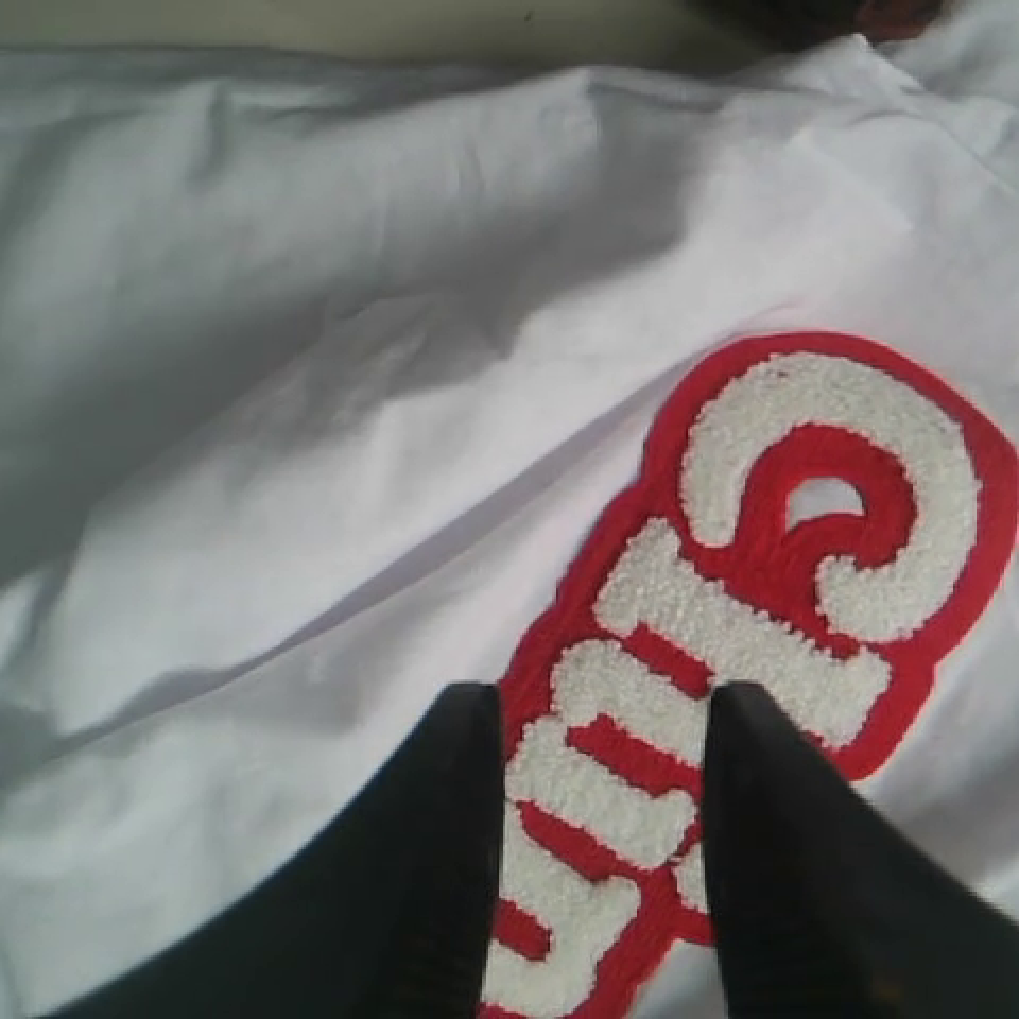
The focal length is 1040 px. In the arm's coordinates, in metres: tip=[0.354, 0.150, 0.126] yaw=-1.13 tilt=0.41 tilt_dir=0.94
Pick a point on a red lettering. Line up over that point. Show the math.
Red lettering: pixel (773, 574)
Spot straight below the gripper: (701, 602)
Offset right in the picture ≈ 0.018 m
Offset up in the picture ≈ 0.007 m
Picture right, in the arm's axes = (cos(yaw), sin(yaw)) = (cos(-1.13), sin(-1.13)) = (0.427, -0.904)
Picture up, in the arm's axes = (-sin(yaw), cos(yaw)) = (0.904, 0.427)
Move = offset right × picture right + offset up × picture up = 0.018 × (0.427, -0.904) + 0.007 × (0.904, 0.427) = (0.014, -0.013) m
New position = tip + move = (0.354, 0.150) + (0.014, -0.013) = (0.368, 0.137) m
Length of the move = √(0.014² + (-0.013)²) = 0.019 m
Lined up before moving (within 0.02 m)? 0.019 < 0.02, so yes
